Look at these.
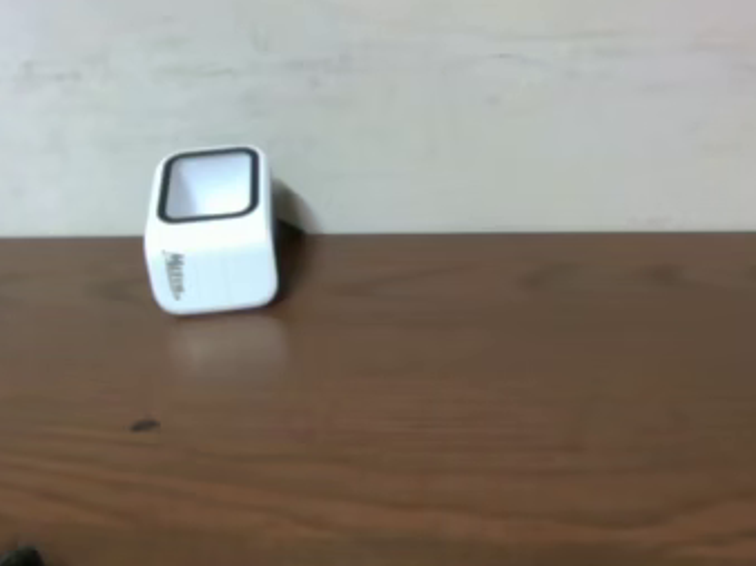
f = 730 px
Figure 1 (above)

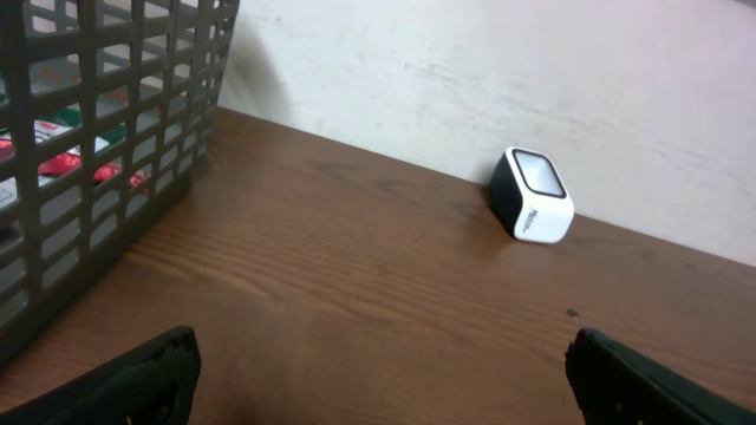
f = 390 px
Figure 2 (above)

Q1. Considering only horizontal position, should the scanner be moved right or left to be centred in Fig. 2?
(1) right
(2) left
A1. 2

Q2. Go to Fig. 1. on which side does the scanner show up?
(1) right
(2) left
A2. 2

